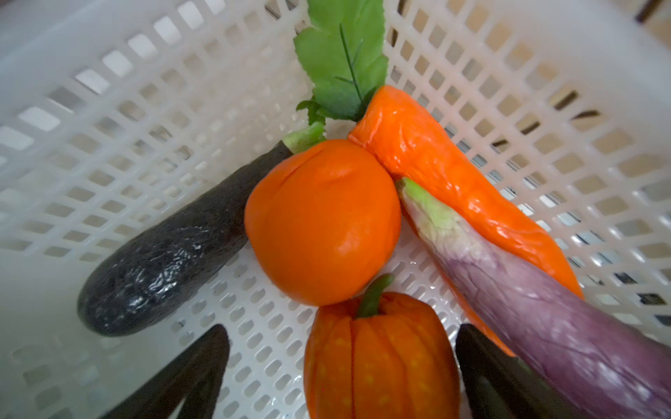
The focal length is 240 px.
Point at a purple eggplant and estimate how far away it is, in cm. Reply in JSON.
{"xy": [592, 357], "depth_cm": 7.8}
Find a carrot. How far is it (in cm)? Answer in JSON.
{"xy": [397, 131], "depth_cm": 10.8}
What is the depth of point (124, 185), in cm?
11.3
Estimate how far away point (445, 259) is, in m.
0.10
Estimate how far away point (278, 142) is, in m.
0.15
